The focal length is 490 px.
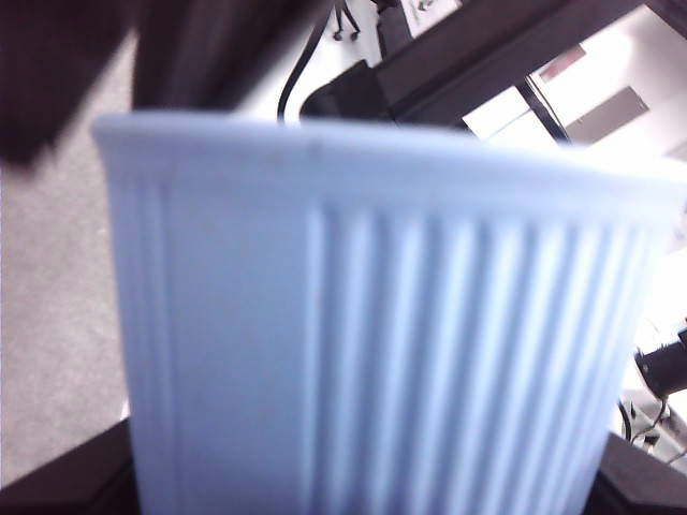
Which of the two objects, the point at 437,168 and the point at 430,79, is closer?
the point at 437,168

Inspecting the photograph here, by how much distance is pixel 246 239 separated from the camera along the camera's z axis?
5.3cm

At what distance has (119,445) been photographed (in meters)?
0.074

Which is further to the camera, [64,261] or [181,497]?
[64,261]

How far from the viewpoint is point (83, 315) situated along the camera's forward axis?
0.711ft

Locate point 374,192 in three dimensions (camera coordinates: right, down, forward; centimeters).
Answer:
(0.2, -0.7, 5.0)

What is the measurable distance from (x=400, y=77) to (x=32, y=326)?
0.270 m

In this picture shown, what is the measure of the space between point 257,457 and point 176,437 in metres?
0.011

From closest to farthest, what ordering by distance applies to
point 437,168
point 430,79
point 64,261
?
1. point 437,168
2. point 64,261
3. point 430,79

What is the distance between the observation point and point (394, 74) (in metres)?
0.350

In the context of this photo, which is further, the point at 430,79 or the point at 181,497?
the point at 430,79

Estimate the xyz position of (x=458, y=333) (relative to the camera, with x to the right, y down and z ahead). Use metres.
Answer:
(0.011, 0.009, 0.055)

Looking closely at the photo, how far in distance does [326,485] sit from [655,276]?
0.161 feet

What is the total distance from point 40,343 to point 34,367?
0.010 meters

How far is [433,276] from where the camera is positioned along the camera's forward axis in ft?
0.173

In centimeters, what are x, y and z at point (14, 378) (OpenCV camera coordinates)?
(-12.9, 4.6, 18.4)

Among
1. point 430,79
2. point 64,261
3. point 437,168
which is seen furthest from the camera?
point 430,79

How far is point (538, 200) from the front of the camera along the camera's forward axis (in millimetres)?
51

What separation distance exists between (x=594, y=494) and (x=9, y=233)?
9.16 inches

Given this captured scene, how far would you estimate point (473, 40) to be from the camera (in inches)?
13.07

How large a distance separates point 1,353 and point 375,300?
19.2 centimetres

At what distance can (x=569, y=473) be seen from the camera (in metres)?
0.067

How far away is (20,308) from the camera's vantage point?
19.8 cm
